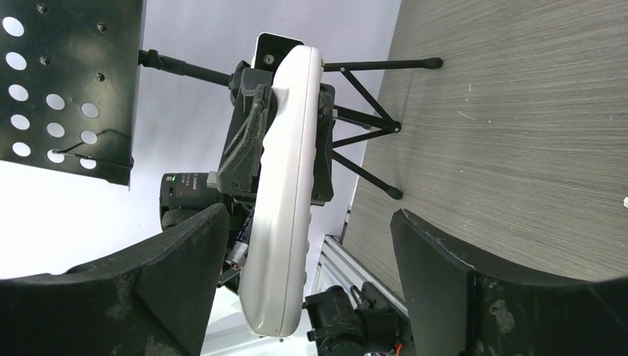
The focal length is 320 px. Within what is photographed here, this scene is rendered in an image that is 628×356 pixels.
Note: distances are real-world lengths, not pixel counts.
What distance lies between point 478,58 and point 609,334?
1.559 ft

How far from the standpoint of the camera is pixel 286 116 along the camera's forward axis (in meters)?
0.14

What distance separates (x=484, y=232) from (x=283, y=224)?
35.3 cm

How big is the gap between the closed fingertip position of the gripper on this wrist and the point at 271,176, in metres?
0.03

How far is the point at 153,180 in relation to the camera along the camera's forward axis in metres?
0.64

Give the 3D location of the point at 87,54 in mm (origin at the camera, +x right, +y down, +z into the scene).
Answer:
(-301, -164, 418)

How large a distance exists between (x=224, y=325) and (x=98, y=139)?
1.076 feet

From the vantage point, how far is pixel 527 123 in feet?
1.18

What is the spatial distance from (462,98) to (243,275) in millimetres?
439

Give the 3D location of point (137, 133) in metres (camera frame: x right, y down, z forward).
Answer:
(-0.344, -0.088, 0.614)

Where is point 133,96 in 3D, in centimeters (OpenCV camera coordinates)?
(-25.3, -11.5, 44.2)

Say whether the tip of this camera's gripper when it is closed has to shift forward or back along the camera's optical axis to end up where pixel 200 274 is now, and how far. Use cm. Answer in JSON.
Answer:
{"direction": "back", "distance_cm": 3.6}

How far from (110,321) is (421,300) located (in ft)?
0.30

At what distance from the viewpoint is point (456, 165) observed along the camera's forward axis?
44.6 cm

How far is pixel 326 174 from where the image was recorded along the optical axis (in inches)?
6.98

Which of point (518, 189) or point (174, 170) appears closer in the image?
point (518, 189)

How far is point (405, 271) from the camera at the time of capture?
0.422 feet

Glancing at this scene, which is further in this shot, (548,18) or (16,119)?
(16,119)

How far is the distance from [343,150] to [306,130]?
63.0cm

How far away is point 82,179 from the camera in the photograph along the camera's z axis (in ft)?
1.98

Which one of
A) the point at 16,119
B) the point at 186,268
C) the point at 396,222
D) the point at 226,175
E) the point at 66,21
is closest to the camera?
the point at 186,268

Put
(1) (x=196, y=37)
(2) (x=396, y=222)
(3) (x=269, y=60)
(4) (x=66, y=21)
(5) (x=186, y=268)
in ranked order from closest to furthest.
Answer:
(5) (x=186, y=268) < (2) (x=396, y=222) < (3) (x=269, y=60) < (4) (x=66, y=21) < (1) (x=196, y=37)

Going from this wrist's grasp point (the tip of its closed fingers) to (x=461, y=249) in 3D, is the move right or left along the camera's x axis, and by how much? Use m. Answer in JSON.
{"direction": "right", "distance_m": 0.046}

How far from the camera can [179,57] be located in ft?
2.01

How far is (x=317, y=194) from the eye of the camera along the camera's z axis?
195mm

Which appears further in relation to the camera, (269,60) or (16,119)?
(16,119)

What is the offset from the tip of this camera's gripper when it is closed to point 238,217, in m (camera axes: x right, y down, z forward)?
(-0.069, 0.019, 0.152)
